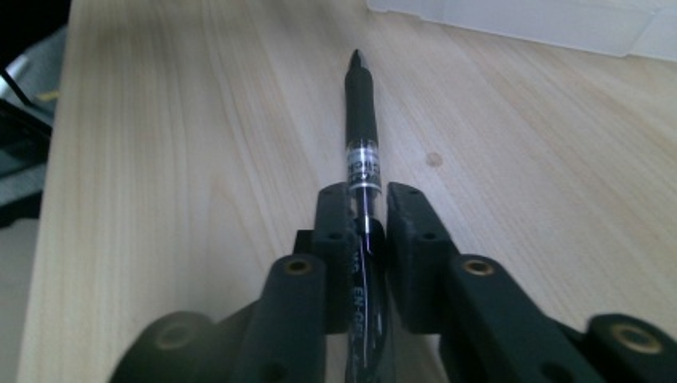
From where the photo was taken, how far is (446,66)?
0.151 m

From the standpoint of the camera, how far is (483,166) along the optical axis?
0.404 feet

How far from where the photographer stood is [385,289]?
7.9cm

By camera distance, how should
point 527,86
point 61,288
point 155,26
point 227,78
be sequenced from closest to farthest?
point 61,288
point 527,86
point 227,78
point 155,26

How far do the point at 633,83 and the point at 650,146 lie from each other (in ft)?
0.100

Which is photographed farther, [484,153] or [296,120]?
[296,120]

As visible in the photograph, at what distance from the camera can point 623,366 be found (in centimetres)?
4.3

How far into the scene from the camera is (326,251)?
6.4 centimetres

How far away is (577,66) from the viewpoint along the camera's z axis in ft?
0.465

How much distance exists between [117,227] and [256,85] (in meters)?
0.083

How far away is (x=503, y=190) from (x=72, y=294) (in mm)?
151

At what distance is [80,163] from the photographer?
0.148 metres

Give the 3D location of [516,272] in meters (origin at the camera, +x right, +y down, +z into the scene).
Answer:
(0.053, 0.024, 0.103)

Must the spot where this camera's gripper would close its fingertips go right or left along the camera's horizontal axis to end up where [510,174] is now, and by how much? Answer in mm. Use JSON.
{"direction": "right", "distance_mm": 51}

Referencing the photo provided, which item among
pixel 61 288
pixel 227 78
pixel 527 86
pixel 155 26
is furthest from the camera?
pixel 155 26

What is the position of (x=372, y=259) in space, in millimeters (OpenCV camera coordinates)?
(8, 16, 82)

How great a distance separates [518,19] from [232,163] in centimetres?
14.1

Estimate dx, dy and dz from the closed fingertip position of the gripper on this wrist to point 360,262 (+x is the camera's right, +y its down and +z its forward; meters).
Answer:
(-0.004, 0.010, -0.032)

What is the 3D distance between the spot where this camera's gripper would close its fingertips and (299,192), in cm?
2.8

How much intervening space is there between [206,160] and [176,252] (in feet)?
0.130

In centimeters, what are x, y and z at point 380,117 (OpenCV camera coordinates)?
(1.7, -3.0, 14.0)

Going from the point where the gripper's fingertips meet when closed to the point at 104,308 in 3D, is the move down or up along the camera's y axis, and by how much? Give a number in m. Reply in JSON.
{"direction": "down", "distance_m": 0.032}

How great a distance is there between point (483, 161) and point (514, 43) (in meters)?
0.068

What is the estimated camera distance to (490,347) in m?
0.046

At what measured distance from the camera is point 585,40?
0.146 m

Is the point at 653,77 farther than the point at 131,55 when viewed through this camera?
No

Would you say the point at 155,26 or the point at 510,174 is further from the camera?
the point at 155,26
